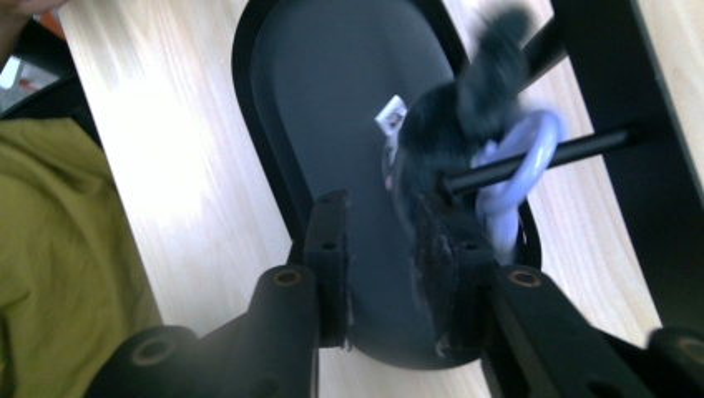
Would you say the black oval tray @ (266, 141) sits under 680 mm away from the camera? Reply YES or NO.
YES

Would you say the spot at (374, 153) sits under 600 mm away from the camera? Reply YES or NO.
YES

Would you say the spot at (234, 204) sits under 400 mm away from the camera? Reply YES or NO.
YES

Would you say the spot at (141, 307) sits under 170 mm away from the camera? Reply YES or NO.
NO

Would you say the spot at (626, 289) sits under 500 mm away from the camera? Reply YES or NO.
YES

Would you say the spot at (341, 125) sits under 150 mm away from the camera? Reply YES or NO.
NO

